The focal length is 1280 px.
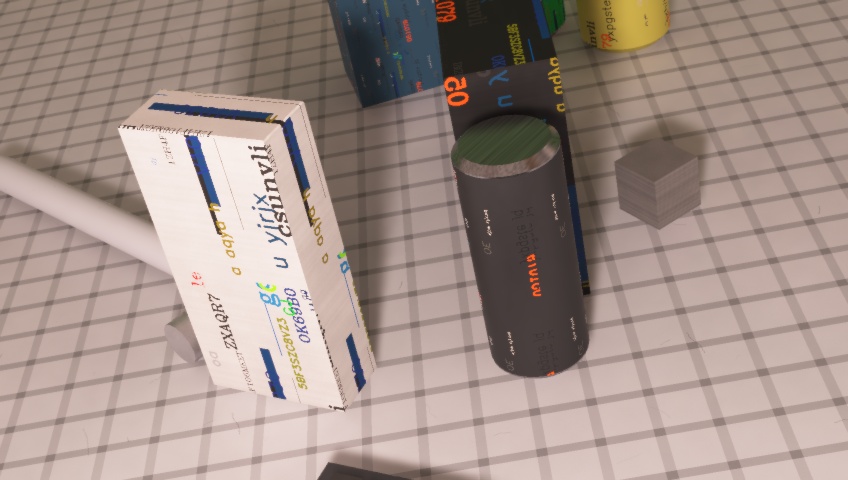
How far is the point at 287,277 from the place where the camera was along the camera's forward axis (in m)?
0.63

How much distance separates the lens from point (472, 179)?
1.970 ft

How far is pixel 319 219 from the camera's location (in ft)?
2.06

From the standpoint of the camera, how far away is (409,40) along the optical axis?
922mm

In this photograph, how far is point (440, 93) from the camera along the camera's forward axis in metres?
0.94

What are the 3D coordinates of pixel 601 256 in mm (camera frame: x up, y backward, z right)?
(-10, -745, 103)

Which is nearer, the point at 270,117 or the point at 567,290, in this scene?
the point at 270,117

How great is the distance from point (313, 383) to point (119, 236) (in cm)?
21.8

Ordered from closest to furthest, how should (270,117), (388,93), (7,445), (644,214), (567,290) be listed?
(270,117)
(567,290)
(7,445)
(644,214)
(388,93)

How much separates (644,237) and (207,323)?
259mm

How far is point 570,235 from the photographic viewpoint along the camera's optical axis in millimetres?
632

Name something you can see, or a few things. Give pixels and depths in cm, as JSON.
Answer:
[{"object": "box", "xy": [252, 243], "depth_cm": 62.6}, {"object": "cube", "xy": [658, 183], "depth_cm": 73.8}]

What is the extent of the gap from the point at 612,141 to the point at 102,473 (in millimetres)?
387

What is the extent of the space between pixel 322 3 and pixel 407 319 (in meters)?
0.46

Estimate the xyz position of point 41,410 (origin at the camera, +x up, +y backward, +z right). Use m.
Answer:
(-0.097, -0.726, -0.217)

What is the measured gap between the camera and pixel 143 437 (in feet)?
2.27

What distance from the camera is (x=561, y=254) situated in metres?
0.63
